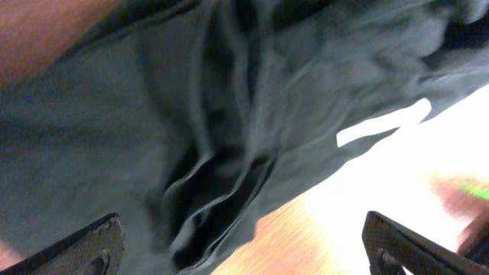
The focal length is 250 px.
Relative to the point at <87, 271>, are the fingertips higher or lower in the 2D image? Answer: higher
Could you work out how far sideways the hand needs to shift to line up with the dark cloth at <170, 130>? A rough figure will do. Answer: left: 5 centimeters
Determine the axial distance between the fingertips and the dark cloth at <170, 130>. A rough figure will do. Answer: approximately 7 centimeters
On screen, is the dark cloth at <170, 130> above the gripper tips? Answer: yes
